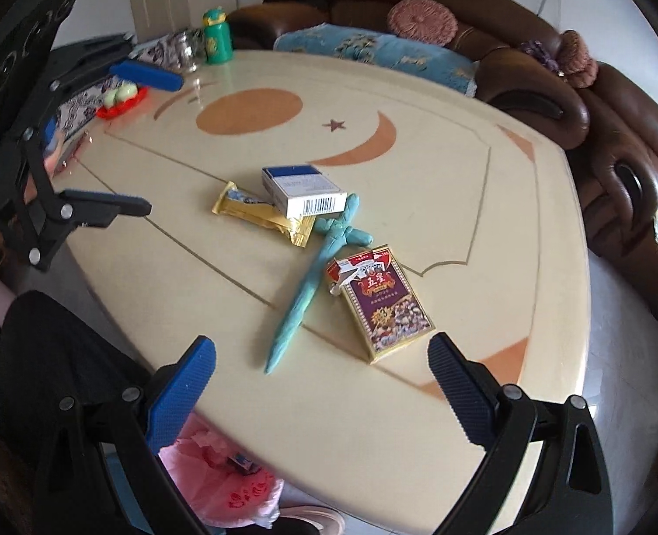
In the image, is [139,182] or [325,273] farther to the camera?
[139,182]

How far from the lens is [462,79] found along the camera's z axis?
72.6 centimetres

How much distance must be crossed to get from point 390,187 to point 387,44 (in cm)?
100.6

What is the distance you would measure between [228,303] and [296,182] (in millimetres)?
134

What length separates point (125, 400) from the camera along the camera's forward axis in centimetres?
6.0

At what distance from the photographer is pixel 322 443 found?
17.8cm

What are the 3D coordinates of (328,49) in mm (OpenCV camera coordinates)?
(3, -936, 875)

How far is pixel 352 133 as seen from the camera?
375 millimetres

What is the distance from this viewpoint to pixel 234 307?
0.767ft

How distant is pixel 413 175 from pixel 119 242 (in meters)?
0.397

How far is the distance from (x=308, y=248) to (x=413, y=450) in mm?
211

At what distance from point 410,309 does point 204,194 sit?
0.272 metres

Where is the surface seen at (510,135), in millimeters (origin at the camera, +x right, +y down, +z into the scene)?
(383, -274, 419)

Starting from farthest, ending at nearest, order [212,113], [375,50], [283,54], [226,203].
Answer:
[375,50] → [283,54] → [212,113] → [226,203]

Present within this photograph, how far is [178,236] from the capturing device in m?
0.273

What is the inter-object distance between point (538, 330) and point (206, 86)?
796 mm

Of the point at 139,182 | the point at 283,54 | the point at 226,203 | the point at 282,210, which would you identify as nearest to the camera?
the point at 282,210

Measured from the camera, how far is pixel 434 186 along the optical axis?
12.56 inches

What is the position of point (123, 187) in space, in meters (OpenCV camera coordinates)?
(-0.327, -0.126, 0.321)

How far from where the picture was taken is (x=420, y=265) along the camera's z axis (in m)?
0.260

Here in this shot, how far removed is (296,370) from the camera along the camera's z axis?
0.683 feet

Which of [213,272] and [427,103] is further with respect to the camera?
[427,103]
